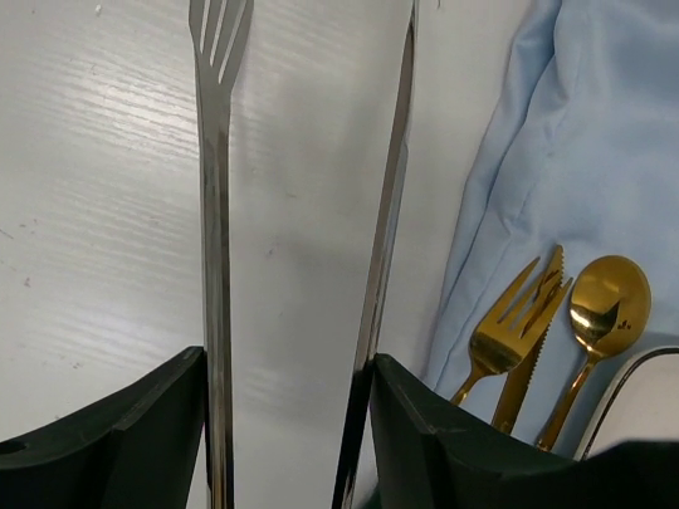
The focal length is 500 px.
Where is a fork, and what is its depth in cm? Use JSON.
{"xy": [513, 326], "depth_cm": 22.4}
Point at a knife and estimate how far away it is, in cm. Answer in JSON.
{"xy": [519, 377], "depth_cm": 23.9}
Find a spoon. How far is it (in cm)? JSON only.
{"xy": [611, 295], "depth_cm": 22.8}
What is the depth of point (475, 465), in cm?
6.4
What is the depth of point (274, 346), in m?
0.232
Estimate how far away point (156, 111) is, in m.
0.199
